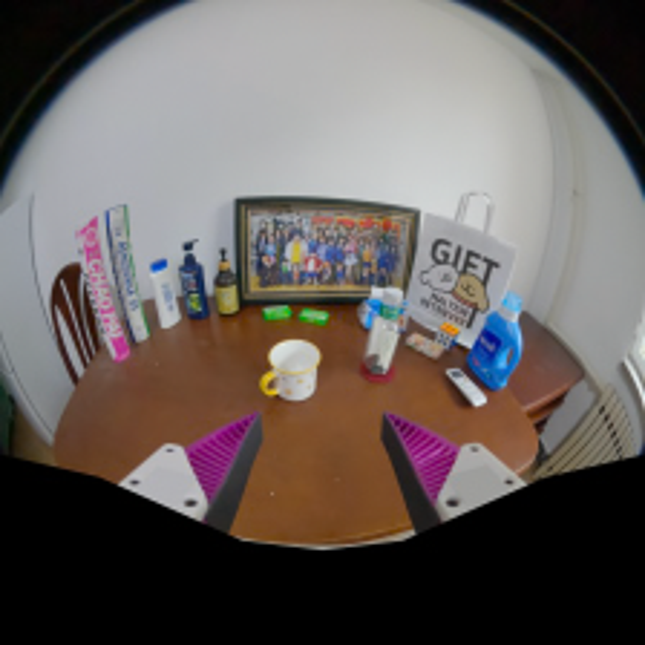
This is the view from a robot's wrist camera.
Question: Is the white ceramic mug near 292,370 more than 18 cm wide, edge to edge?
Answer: No

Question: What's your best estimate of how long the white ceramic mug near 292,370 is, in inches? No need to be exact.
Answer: 5 in

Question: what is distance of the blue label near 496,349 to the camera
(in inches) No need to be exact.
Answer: 20 in

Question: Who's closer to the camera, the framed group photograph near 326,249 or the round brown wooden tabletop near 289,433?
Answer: The round brown wooden tabletop

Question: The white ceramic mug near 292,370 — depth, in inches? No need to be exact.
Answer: 17 in

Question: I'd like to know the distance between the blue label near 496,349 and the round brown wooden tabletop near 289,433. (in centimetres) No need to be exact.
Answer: 52 cm

